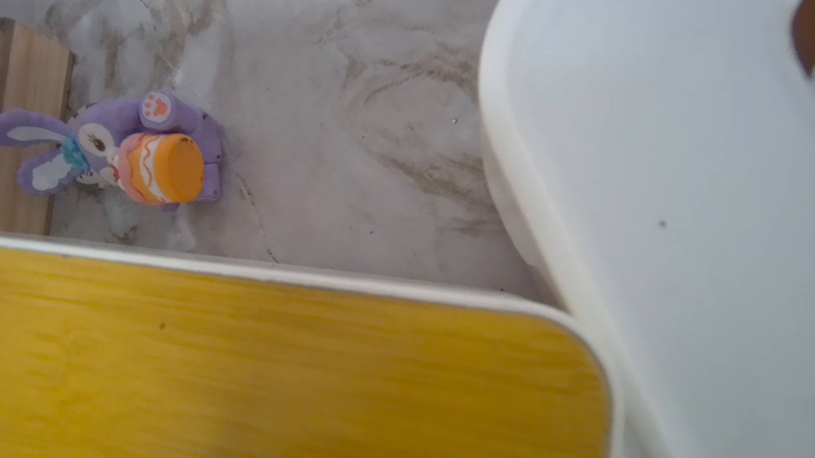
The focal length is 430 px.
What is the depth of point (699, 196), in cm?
7.2
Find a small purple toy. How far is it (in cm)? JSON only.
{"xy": [149, 148], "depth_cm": 15.5}
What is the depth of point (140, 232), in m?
0.20
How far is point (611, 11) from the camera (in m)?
0.08
